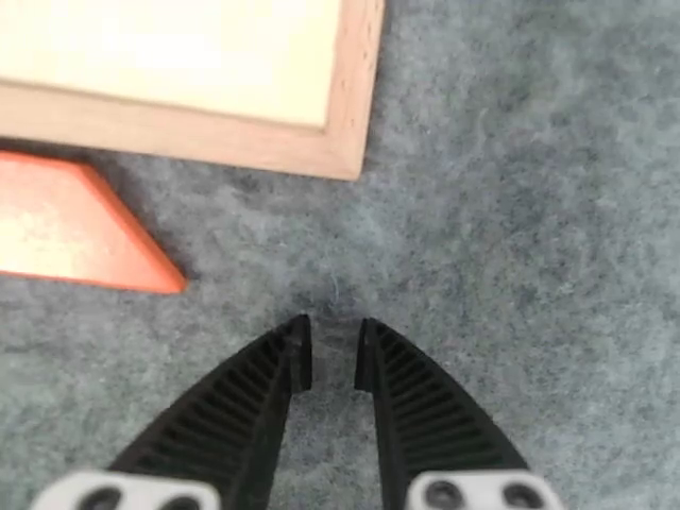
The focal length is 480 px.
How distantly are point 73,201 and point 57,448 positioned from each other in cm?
6.3

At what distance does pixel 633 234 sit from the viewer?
0.13 meters

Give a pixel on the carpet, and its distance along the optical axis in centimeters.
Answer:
[531, 213], 12.7 centimeters

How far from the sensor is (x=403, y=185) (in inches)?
4.76

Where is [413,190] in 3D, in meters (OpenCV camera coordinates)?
(0.016, -0.016, 0.121)

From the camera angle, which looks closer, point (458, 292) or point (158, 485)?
point (158, 485)

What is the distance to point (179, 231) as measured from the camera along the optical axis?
114mm

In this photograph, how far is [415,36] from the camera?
116 millimetres

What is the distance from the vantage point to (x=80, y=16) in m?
0.10

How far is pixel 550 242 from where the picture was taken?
13.0 centimetres

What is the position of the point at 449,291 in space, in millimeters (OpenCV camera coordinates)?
(26, 10, 127)

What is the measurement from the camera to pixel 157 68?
0.351 feet

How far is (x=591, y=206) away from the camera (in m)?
0.13

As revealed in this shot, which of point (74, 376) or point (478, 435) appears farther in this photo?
point (74, 376)

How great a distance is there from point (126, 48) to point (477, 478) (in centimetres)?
11.0

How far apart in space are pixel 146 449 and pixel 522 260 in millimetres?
99

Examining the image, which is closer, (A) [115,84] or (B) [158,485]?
(B) [158,485]

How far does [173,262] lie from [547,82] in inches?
4.07
